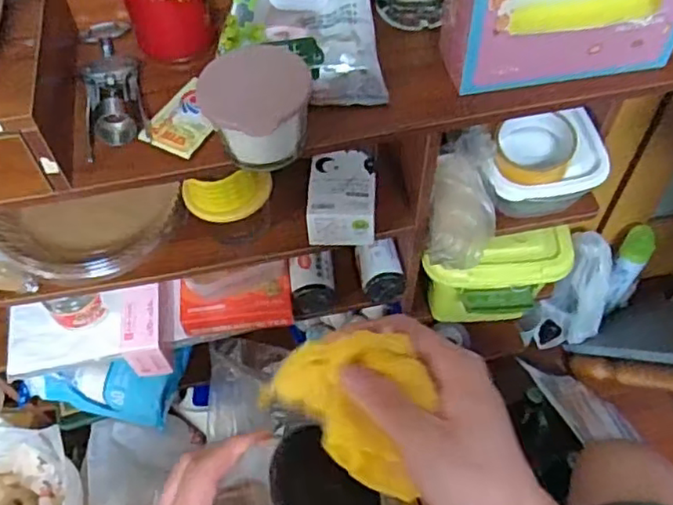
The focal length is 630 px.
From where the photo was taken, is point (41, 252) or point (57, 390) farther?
point (57, 390)

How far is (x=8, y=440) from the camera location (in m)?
0.866

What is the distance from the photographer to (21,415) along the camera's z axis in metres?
0.967

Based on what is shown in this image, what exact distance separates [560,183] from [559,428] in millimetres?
522

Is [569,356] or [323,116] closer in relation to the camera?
[323,116]

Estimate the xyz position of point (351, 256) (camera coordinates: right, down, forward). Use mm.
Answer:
(20, 5, 859)

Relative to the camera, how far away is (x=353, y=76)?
1.881 feet

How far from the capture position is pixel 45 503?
89.1 centimetres

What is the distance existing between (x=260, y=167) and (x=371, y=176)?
0.542ft

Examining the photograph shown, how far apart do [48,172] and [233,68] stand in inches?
7.02

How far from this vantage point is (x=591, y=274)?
1.159 m

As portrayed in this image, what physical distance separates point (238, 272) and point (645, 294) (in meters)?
1.008

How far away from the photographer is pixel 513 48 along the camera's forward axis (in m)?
0.545

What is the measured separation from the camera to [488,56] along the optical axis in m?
0.545

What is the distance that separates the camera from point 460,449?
0.337 meters

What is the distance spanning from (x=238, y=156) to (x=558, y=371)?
3.164 ft

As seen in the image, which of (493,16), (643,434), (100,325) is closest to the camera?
(493,16)

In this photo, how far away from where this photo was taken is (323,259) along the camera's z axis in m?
0.821

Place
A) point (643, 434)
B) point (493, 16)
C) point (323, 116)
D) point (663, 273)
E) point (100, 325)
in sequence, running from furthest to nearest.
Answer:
point (663, 273), point (643, 434), point (100, 325), point (323, 116), point (493, 16)

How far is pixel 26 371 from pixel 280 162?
18.62 inches

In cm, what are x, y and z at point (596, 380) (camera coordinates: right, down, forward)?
(51.1, 25.2, 125.0)

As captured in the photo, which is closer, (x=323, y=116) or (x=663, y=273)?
(x=323, y=116)

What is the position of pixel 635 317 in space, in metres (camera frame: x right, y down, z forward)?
(0.647, 0.140, 1.377)
